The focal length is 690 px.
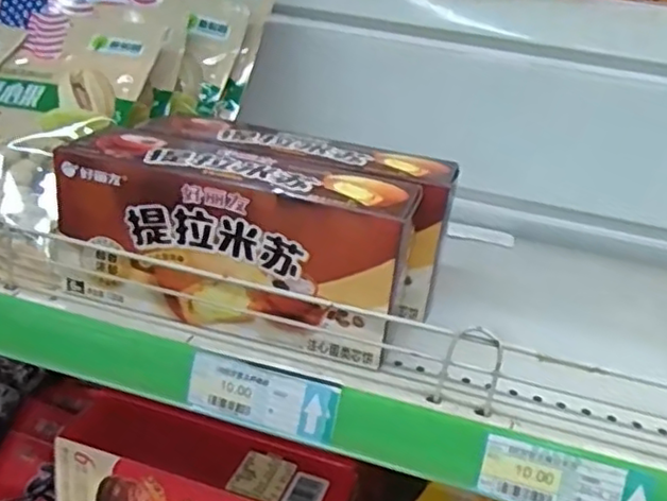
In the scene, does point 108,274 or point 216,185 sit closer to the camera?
point 216,185

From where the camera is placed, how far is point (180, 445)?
1.948 ft

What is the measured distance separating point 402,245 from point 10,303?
30.0cm

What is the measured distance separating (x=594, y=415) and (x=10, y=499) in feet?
1.946

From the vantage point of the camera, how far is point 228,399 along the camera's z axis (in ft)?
1.446

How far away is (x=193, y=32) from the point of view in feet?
2.042

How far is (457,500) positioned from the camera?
1.765 feet

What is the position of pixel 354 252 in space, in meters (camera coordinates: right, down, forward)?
(0.012, 0.001, 0.410)

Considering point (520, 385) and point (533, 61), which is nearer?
point (520, 385)

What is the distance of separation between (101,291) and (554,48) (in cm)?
49.0

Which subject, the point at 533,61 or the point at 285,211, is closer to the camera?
the point at 285,211

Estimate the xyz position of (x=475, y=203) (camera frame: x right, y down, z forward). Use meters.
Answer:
(0.157, -0.052, 0.760)

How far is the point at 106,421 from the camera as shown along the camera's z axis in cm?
58.0

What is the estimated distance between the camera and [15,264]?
502mm

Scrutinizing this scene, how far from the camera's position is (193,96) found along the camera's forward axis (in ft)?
2.049

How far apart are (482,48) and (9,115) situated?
1.465 ft

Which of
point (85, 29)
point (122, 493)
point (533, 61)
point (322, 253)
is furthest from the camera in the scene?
point (533, 61)

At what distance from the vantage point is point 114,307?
1.574ft

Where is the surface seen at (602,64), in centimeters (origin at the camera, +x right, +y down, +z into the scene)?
(26.6, -18.4, 67.8)

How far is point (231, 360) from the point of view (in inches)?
17.21

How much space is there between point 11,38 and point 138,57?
4.57 inches

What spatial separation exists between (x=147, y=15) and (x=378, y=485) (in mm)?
519

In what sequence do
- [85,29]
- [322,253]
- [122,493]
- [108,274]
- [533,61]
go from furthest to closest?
[533,61], [85,29], [122,493], [108,274], [322,253]
